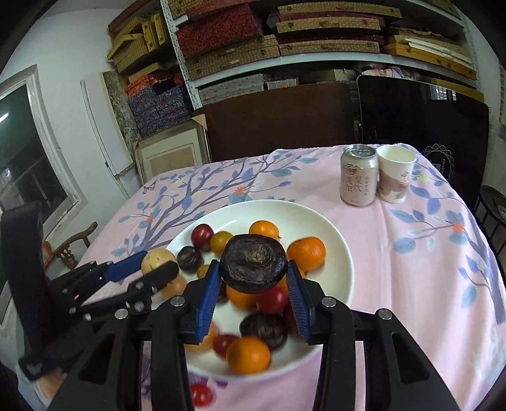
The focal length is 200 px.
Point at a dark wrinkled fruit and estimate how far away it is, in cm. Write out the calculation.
Pixel: (254, 263)
Endpoints: (220, 265), (287, 262)
Apparent size = √((287 - 220)² + (265 - 262)²) = 67 px
Actual size ≈ 4.1 cm
Distance = focal length · actual size / apparent size = 200 · 4.1 / 67 = 12.2 cm
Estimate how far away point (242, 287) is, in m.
0.108
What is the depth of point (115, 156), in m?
1.122
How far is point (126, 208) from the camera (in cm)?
50.0
